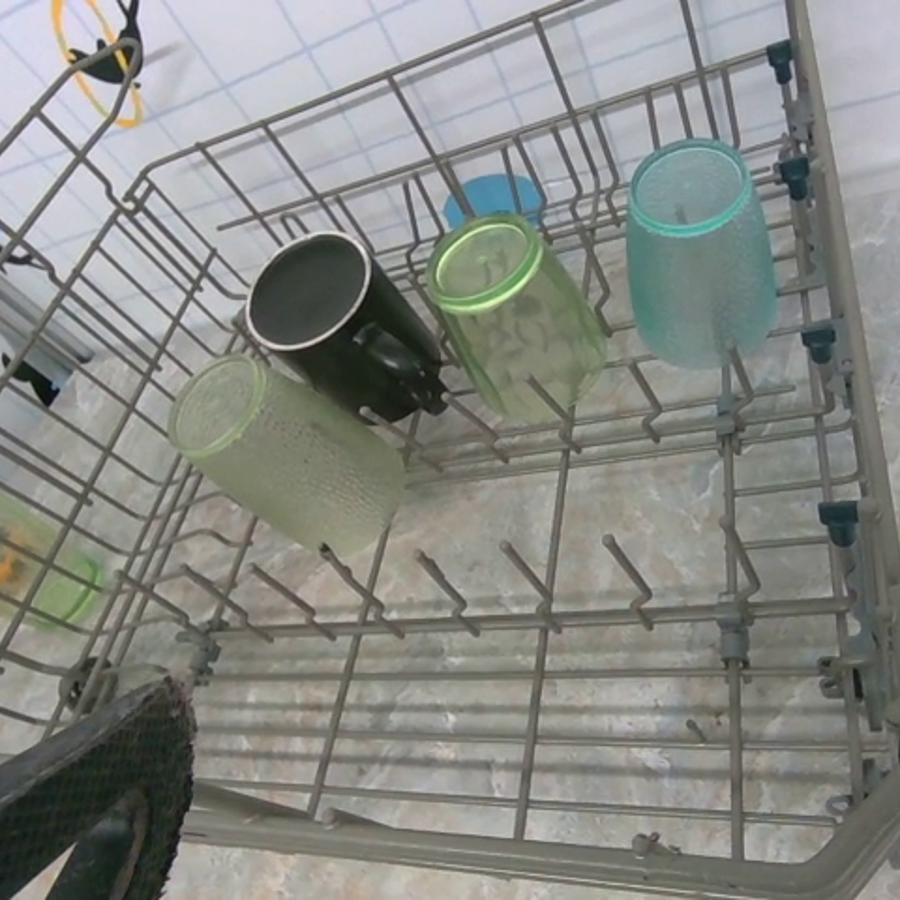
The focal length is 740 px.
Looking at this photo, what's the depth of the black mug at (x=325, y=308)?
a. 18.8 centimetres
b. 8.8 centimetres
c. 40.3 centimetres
c
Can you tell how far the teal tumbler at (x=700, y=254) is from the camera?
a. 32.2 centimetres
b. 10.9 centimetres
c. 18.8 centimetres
a
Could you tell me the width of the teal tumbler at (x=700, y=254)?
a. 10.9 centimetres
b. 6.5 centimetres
b
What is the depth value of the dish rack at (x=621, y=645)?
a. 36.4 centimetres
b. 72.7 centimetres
a
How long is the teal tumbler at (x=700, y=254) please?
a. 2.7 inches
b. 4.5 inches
b
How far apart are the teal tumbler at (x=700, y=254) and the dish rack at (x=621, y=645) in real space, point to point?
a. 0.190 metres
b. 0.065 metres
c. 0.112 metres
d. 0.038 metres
a
